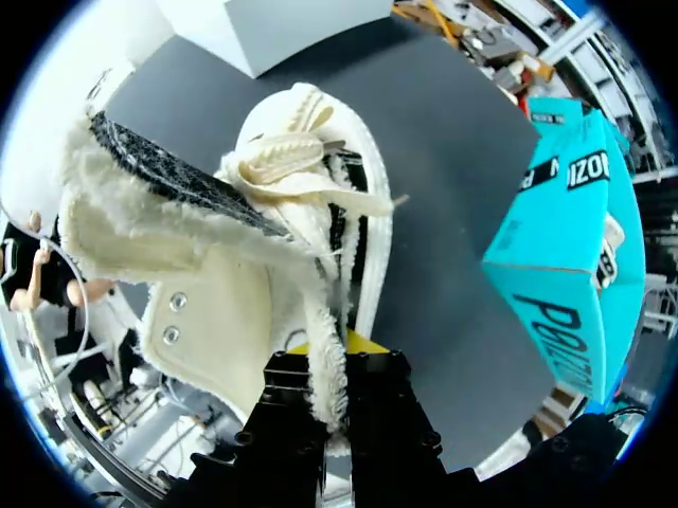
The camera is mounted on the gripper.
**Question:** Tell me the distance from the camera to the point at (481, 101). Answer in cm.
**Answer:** 23.6

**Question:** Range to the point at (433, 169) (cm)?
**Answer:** 23.2

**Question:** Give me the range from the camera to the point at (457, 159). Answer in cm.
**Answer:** 23.3

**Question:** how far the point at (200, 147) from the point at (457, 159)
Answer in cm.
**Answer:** 32.1

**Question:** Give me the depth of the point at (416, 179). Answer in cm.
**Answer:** 23.2

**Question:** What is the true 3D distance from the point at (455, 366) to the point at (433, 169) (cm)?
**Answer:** 24.4

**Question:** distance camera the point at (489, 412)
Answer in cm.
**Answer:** 23.3

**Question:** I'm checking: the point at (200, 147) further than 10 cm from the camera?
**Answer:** yes

